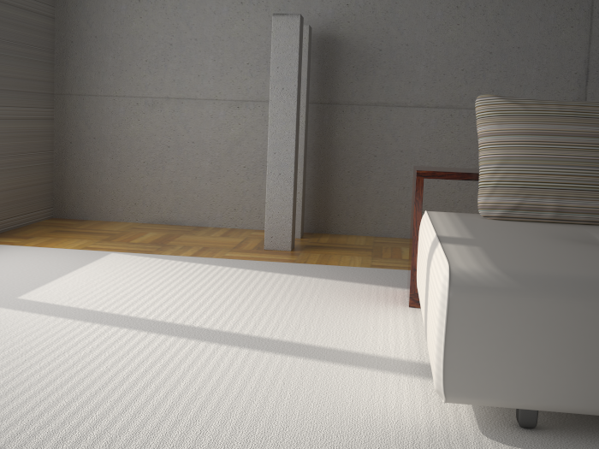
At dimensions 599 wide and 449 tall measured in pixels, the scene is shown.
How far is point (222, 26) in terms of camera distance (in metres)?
6.27

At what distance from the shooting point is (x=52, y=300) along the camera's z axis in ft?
12.5

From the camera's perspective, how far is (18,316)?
11.4 ft

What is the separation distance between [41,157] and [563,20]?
4422mm

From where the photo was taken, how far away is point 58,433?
2.26m

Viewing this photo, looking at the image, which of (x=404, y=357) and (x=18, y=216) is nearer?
(x=404, y=357)

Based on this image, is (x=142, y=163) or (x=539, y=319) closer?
(x=539, y=319)

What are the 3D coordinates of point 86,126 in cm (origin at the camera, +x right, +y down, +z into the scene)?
(-185, -86, 652)

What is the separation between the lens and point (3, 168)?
18.8 ft

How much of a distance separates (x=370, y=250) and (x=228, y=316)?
221 centimetres

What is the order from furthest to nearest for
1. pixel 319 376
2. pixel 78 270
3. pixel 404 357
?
pixel 78 270 → pixel 404 357 → pixel 319 376

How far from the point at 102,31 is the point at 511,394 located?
5.15 metres

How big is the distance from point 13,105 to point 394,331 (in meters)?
3.80

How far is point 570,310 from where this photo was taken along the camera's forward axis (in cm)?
229

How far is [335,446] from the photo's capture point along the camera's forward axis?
226 cm

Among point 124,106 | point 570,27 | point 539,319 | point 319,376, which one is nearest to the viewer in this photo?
point 539,319

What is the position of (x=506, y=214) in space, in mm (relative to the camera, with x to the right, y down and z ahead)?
(957, -49, 3518)

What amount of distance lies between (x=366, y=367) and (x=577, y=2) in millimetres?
4198

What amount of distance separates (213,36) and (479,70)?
2213 millimetres

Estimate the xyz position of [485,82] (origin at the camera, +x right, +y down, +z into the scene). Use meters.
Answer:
(1.50, -1.15, 6.08)

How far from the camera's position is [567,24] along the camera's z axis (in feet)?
19.5

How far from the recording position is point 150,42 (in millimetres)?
6351

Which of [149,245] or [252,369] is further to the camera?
[149,245]
